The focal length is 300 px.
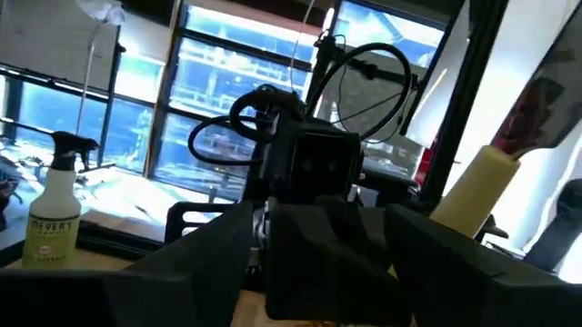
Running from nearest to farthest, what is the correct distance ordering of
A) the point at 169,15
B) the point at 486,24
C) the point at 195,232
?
the point at 195,232 → the point at 486,24 → the point at 169,15

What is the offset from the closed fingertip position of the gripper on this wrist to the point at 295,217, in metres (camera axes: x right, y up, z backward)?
(-0.009, -0.008, -0.048)

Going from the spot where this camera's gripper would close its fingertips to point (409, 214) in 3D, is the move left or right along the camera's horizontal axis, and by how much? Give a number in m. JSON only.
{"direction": "right", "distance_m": 0.026}

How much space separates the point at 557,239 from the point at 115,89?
3.712 meters

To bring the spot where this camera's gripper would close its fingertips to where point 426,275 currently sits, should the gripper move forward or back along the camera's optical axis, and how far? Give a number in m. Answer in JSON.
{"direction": "back", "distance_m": 0.032}

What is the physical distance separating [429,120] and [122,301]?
0.764m

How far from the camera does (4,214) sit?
2105 mm

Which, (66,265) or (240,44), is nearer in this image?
(66,265)

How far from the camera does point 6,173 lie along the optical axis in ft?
7.890

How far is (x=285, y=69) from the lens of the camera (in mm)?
3144

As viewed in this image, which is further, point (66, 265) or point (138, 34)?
point (138, 34)

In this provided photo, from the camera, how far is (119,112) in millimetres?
3260

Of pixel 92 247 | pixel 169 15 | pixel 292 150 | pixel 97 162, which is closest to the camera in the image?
pixel 292 150

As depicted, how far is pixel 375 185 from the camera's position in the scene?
0.829m

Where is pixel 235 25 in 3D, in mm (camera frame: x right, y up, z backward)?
(-605, 1473, -3066)

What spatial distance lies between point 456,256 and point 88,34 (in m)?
3.835

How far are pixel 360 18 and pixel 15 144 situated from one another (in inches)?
157.74

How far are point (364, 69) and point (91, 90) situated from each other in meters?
3.189

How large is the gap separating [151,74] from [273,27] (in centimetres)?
139.0

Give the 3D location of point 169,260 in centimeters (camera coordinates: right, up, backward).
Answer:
(-2.7, -2.0, -6.3)

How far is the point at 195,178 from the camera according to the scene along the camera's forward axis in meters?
3.436

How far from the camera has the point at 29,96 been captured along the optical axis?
319.8 cm

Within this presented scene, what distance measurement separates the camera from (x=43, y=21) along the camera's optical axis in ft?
9.629

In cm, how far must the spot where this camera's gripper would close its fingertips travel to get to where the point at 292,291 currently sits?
6.0

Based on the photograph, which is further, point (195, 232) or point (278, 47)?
point (278, 47)

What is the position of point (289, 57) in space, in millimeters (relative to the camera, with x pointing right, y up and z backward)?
(-43, 1156, -3121)

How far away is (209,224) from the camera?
0.083 meters
